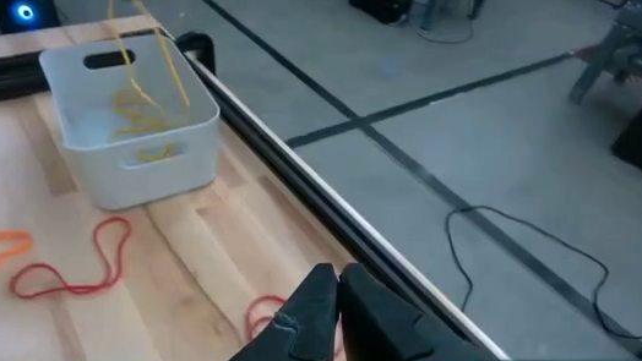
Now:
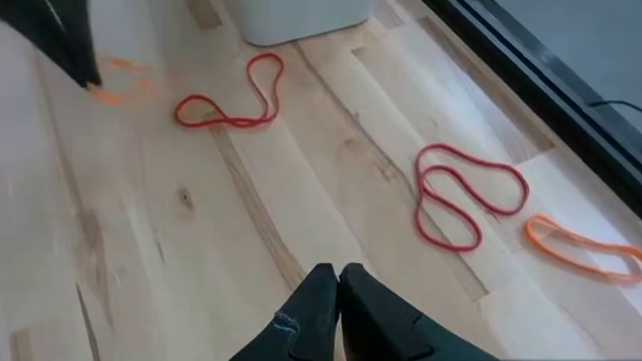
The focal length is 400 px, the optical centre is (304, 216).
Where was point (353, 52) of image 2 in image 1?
[198, 211]
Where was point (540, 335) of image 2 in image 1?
out of view
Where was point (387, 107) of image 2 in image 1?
[225, 262]
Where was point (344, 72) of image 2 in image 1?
[188, 232]
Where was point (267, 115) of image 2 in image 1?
[109, 280]
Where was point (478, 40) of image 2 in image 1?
[306, 197]
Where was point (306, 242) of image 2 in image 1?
out of view
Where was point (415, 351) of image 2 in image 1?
on the gripper
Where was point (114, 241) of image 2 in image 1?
out of view
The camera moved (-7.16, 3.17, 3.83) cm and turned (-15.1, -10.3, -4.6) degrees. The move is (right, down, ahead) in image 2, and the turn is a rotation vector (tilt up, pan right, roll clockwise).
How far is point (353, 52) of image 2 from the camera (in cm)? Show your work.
Same point in image 1: (198, 211)
Lens distortion: small
Without the rotation = (198, 211) rotated by (15.1, 10.3, 4.6) degrees = (275, 99)
Parallax in x = 275 - 353 = -78 px
Pixels from centre = 275 - 304 = -29 px
Depth = (focal length · move right - pixels from centre · move ahead) / parallax = (400 · (-7.16) - (-29) · 3.83) / (-78) = (-2864 - (-111.07)) / (-78) = -2752.93 / (-78) = 35.3 cm
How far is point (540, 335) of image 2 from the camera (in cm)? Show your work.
Same point in image 1: out of view, so can't triangulate
Depth by eye ≈ 23.6 cm
